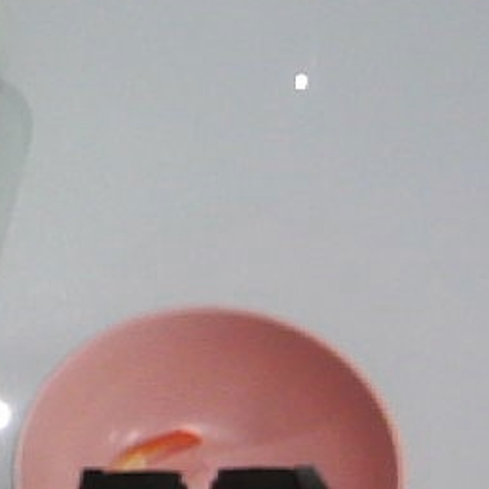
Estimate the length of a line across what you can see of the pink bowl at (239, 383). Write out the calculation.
Real size ≈ 13.2 cm
Opposite edges: (21, 437), (390, 423)
Apparent size = sqrt((390 - 21)^2 + (437 - 423)^2) = 369 px
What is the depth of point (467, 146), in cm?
52.1
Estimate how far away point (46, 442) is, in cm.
34.0
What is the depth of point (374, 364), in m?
0.424
